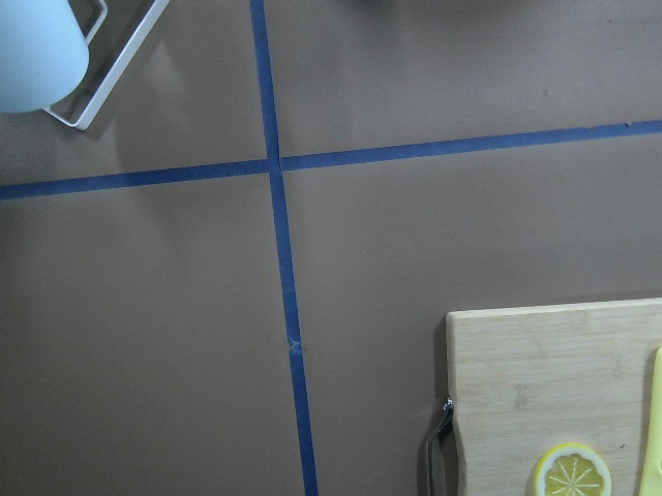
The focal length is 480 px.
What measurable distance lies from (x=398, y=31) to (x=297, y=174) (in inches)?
5.07

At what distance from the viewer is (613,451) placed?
14.10 inches

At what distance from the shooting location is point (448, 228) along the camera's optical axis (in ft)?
1.189

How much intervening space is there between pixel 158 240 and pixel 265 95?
5.21 inches

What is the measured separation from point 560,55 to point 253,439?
370 mm

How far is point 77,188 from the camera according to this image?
1.152 ft

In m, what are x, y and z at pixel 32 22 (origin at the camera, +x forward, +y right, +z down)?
(0.235, -0.147, -0.113)

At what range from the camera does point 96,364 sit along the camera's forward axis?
358 mm

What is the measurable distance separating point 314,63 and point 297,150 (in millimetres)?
65

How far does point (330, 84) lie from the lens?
355 mm

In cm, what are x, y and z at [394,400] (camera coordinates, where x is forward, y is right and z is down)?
(36.7, 4.8, 11.4)

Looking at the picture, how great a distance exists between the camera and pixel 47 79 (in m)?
0.254

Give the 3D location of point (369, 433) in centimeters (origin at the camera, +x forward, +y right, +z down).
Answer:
(36.7, 2.9, 13.9)

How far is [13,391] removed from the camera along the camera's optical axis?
356 mm

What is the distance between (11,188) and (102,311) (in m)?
0.111

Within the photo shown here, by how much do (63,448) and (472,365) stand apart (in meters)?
0.311

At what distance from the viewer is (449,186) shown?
0.361 meters

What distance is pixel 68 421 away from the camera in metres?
0.359
